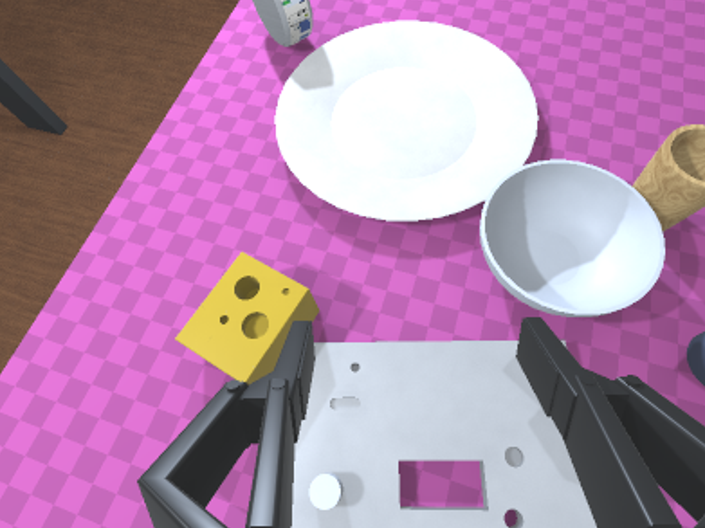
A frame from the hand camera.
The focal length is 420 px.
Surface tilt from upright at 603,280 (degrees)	48 deg
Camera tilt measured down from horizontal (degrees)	65 deg
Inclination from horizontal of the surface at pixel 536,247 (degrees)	0 deg
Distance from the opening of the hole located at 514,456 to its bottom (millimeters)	6 mm
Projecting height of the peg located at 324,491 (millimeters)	16 mm
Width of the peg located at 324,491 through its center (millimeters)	20 mm
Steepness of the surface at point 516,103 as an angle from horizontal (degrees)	15 deg
